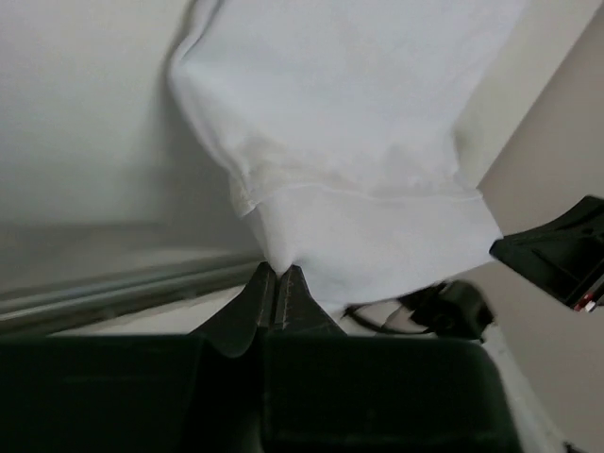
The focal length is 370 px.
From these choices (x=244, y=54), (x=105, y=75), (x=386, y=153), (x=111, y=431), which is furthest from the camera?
(x=386, y=153)

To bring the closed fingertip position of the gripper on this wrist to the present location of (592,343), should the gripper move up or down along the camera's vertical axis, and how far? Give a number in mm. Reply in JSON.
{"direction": "down", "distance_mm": 179}

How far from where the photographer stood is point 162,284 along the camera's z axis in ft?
0.650

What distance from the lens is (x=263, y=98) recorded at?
17.5 cm

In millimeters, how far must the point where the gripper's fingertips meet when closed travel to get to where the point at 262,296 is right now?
45

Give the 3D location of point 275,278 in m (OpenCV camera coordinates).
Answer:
(-0.007, 0.016, 0.123)

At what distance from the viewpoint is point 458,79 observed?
1.011 ft

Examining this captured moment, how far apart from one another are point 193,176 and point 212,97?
3.7 centimetres

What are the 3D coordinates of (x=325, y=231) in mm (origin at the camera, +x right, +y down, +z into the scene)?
(15, 1, 181)

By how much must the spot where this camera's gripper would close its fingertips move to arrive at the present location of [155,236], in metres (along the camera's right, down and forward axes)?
(-0.061, -0.014, 0.026)

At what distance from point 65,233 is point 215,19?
97 mm

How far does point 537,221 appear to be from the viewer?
66.8cm

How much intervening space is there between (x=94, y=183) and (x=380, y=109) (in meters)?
0.190

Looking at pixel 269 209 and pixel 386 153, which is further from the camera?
pixel 386 153

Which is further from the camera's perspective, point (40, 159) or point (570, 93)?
point (570, 93)

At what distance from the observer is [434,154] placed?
32.9cm

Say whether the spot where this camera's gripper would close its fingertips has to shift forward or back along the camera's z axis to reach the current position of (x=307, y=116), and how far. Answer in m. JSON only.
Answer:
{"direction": "forward", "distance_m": 0.054}

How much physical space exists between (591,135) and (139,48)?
2.411ft

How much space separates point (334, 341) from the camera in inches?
1.32

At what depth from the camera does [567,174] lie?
2.077 ft

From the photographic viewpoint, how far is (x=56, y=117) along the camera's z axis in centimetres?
11.4

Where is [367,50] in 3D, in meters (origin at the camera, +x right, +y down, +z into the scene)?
(0.040, -0.099, 0.203)

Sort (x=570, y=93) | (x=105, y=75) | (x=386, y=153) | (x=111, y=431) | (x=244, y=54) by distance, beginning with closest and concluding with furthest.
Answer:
(x=111, y=431)
(x=105, y=75)
(x=244, y=54)
(x=386, y=153)
(x=570, y=93)

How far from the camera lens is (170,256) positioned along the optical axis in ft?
0.628

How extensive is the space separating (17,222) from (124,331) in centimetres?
9.1

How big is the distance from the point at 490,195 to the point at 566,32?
0.997 feet

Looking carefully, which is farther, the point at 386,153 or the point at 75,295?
the point at 386,153
